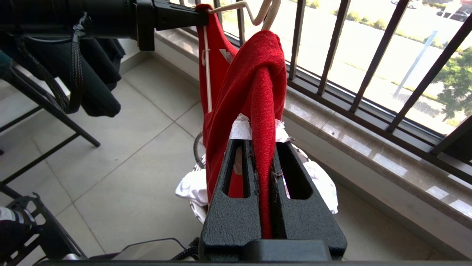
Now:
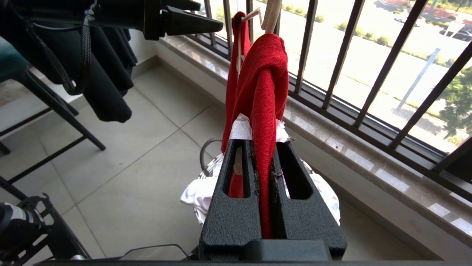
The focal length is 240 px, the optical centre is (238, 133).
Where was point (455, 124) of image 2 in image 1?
[453, 107]
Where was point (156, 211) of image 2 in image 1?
[154, 205]
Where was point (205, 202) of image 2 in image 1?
[200, 195]
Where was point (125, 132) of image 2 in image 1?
[119, 127]
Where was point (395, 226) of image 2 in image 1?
[394, 210]
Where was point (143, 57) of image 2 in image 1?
[133, 50]
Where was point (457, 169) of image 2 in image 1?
[454, 151]
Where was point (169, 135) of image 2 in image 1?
[163, 128]
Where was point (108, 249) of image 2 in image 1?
[106, 245]
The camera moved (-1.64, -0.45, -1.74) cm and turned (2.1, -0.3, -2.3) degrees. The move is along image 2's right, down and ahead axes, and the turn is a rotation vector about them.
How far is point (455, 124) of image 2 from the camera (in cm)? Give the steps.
Match in image 1: (453, 107)
Lens distortion: small
With the camera's turn undone = (453, 107) rotated by (-2.1, 0.3, 2.3) degrees = (455, 124)
Shift in x = 455 − 455 = 0 px, too small to triangulate
Depth by eye ≈ 66.9 cm
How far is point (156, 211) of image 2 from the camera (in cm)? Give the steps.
Match in image 1: (154, 205)
Lens distortion: small
With the camera's turn undone = (154, 205) rotated by (-2.1, 0.3, 2.3) degrees = (151, 211)
Shift in x = 151 − 156 = -5 px, too small to triangulate
Depth by eye ≈ 105.0 cm
